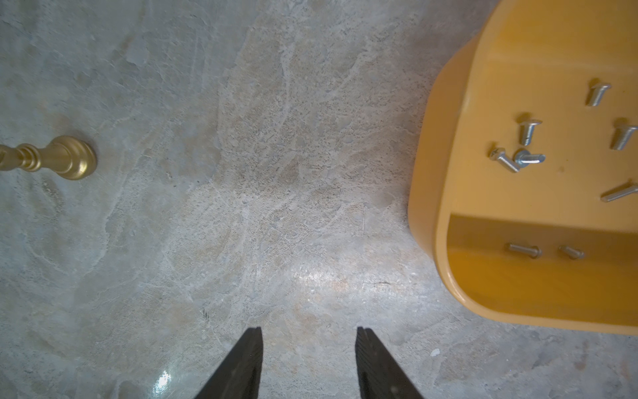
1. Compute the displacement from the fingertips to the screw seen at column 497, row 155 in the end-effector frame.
Right 5.2 inches, up 1.9 inches and forward 3.7 inches
